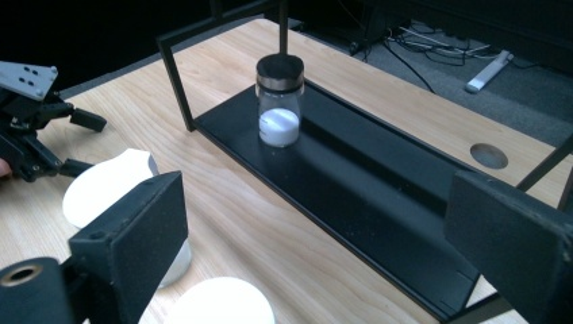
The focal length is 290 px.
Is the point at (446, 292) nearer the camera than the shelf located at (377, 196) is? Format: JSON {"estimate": true}
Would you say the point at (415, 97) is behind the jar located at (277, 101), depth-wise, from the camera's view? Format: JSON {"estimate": true}
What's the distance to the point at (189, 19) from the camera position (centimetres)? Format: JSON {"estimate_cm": 155.4}
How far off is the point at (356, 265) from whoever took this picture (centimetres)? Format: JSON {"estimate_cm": 30.5}
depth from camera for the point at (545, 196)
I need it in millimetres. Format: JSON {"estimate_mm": 368}
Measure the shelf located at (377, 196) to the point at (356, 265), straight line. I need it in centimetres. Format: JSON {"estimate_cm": 8.6}
